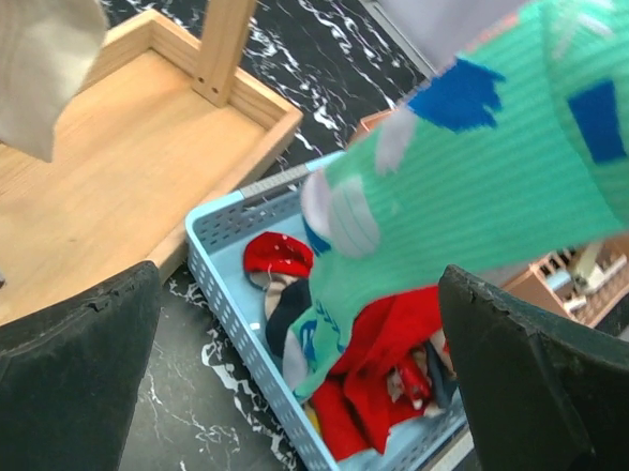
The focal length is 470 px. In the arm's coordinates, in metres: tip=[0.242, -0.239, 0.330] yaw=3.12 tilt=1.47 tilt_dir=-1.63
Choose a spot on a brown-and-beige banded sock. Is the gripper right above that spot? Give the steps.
Brown-and-beige banded sock: pixel (28, 15)
Where the gripper would land: (184, 429)
Offset right in the picture ~ -0.135 m
Offset up in the picture ~ 0.160 m
Picture right, in the arm's axes = (cos(yaw), sin(yaw)) = (cos(3.12), sin(3.12)) = (-1.000, 0.022)
Picture up, in the arm's axes = (-sin(yaw), cos(yaw)) = (-0.022, -1.000)
Move = offset right * picture right + offset up * picture up = -0.135 * (-1.000, 0.022) + 0.160 * (-0.022, -1.000) = (0.131, -0.163) m
Target = tip + move = (0.242, -0.239) + (0.131, -0.163) = (0.373, -0.402) m
Distance to move = sqrt(0.131**2 + (-0.163)**2) = 0.209 m
Lined up (within 0.02 m)? 0.209 >= 0.02, so no
